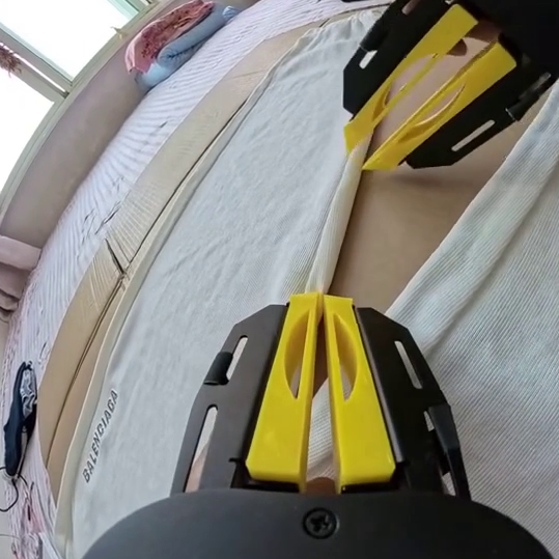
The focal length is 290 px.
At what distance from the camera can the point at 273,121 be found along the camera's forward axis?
44.7 cm

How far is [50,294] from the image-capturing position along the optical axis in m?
1.188

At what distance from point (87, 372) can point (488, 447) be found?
2.129 feet

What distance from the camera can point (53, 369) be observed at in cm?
68.9

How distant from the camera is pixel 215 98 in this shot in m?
0.714

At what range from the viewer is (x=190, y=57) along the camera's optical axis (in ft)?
5.497

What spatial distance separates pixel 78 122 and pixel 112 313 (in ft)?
7.808

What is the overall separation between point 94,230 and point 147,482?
102.2 centimetres

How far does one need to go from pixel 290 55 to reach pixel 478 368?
0.683 meters

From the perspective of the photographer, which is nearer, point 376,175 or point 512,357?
point 512,357

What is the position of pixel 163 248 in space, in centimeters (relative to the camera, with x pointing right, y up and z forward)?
(-19.4, 5.3, 47.0)

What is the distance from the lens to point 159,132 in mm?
1060

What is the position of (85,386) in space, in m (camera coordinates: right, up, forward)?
(-0.397, -0.206, 0.497)

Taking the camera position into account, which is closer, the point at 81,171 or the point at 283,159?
the point at 283,159

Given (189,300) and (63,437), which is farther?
(63,437)

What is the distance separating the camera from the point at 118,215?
2.464 ft

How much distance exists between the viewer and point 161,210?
56.5 centimetres

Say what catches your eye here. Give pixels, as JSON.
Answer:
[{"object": "large window", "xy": [36, 31]}]
